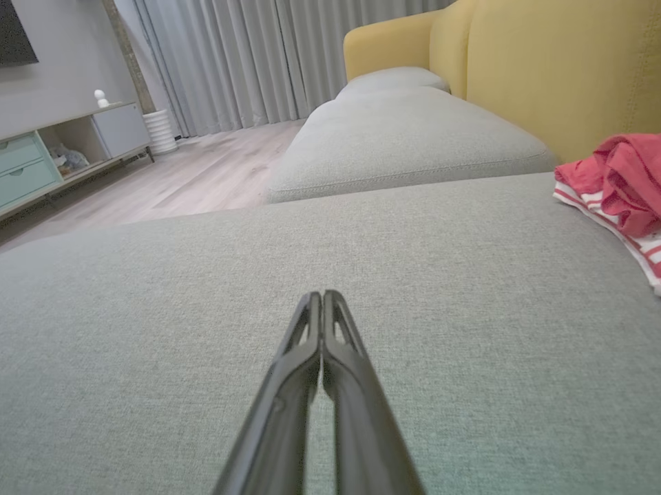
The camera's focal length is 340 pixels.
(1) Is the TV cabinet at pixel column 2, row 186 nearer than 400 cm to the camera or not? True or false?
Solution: True.
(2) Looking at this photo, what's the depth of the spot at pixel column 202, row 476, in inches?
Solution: 5.9 in.
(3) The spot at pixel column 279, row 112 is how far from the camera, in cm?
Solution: 362.8 cm.
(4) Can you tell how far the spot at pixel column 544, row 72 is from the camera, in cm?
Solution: 70.5 cm.
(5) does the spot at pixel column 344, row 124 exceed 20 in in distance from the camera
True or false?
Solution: True.
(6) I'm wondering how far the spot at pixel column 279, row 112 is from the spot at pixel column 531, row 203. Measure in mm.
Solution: 3644 mm.
